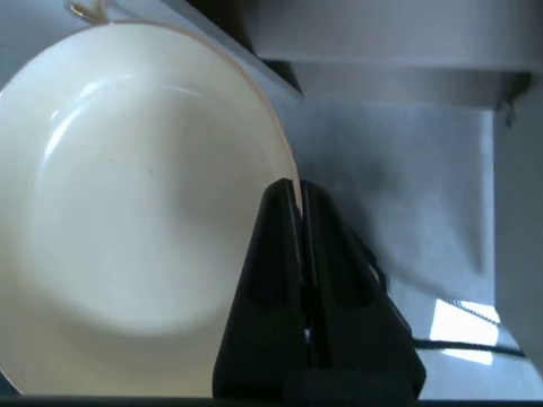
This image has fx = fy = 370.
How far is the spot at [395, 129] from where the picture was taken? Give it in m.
0.909

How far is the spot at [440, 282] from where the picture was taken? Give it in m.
0.901

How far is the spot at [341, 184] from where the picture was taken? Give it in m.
0.957

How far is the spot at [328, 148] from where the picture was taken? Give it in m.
0.960

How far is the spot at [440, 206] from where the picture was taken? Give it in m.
0.889

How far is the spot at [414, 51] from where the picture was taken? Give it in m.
0.544

